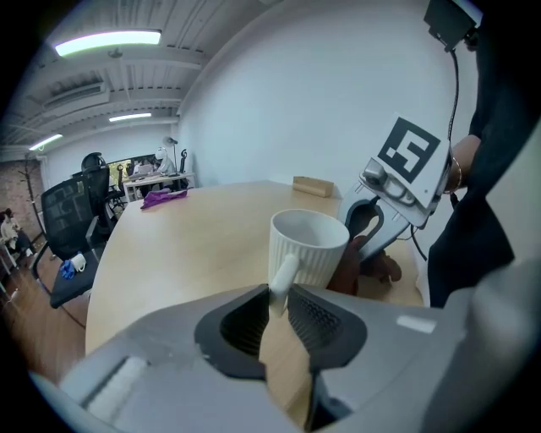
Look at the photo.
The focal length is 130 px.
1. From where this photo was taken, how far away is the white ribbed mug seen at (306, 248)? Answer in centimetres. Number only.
11.4
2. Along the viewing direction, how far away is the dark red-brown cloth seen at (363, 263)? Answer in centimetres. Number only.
15.1
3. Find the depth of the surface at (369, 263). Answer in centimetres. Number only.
15.0
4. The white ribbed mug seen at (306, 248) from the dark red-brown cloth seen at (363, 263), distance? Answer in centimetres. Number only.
11.0
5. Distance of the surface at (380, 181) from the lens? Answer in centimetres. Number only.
11.9
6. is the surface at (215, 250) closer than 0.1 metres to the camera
No.
